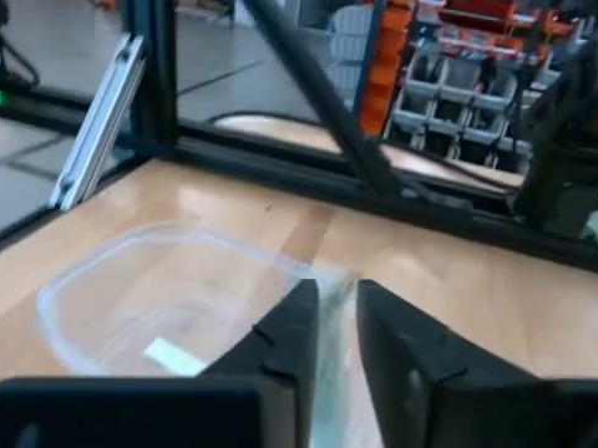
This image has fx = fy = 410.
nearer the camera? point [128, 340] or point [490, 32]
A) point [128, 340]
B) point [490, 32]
A)
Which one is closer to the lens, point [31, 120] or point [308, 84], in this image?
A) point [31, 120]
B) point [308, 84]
B)
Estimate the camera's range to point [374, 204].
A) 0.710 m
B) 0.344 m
B)
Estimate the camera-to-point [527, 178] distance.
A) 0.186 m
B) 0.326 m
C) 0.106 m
B)
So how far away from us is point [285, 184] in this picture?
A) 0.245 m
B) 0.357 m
B)
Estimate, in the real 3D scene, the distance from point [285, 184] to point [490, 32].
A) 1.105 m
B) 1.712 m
B)
